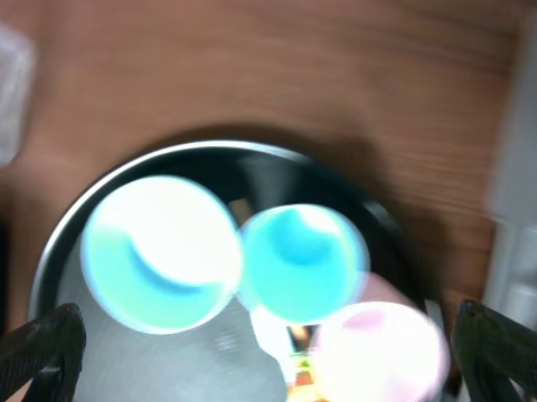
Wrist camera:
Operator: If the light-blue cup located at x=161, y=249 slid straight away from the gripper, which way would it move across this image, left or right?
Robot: Left
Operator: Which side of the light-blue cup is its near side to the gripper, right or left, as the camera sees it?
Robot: Right
